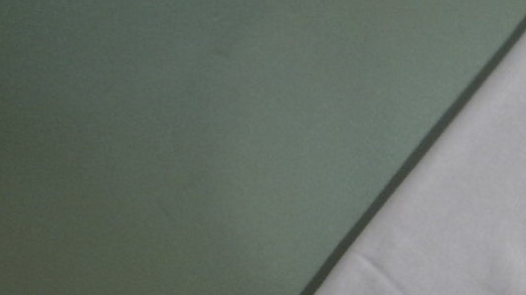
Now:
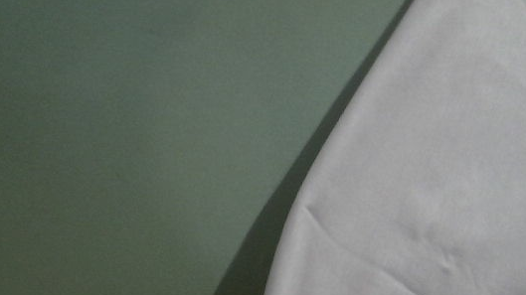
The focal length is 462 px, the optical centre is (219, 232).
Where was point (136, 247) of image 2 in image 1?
[179, 290]
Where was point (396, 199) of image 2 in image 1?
[485, 258]
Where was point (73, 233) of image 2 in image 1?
[110, 268]
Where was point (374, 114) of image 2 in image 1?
[466, 156]
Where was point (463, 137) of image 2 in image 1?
out of view
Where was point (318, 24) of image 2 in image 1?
[407, 47]
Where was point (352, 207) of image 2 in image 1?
[432, 263]
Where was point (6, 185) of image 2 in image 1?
[42, 208]
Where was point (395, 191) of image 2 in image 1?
[485, 248]
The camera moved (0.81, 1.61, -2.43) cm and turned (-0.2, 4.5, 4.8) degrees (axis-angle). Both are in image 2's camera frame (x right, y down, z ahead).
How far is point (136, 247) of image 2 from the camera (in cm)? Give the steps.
Same point in image 1: (179, 290)
Lens distortion: small
Corrected for the turn = (179, 290) rotated by (0.2, -4.5, -4.8) degrees = (147, 294)
Shift in y = 294 − 247 = 47 px
Pixels from centre = 294 − 232 = 62 px
Depth = (focal length × move down − pixels from centre × move ahead) ÷ shift = (462 × 1.61 − 62 × (-2.43)) ÷ 47 = (743.82 − (-150.66)) ÷ 47 = 894.48 ÷ 47 = 19.0 cm
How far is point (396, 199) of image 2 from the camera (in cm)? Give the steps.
Same point in image 1: (485, 258)
Lens distortion: small
Corrected for the turn = (485, 258) rotated by (0.2, -4.5, -4.8) degrees = (440, 235)
Shift in x = 440 − 396 = 44 px
Pixels from centre = 440 − 219 = 221 px
Depth = (focal length × move right − pixels from centre × move ahead) ÷ shift = (462 × 0.81 − 221 × (-2.43)) ÷ 44 = (374.22 − (-537.03)) ÷ 44 = 911.25 ÷ 44 = 20.7 cm
